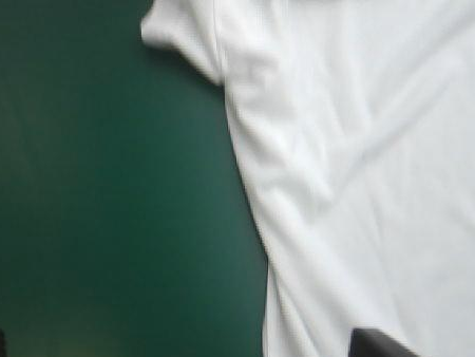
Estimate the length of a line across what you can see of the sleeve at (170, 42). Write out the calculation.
Real size ≈ 5.9 cm
Edge pixels: (145, 42), (217, 42)
Apparent size = 217 − 145 = 72 px
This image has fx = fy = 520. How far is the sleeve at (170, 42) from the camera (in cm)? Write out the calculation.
Distance from the camera = focal length × real size ÷ apparent size = 520 × 5.9 ÷ 72 = 42.6 cm
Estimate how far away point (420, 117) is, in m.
0.367
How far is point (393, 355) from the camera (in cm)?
10.1
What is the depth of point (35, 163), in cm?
41.3
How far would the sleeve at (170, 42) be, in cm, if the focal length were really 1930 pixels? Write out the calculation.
Distance from the camera = focal length × real size ÷ apparent size = 1930 × 5.9 ÷ 72 = 158.2 cm
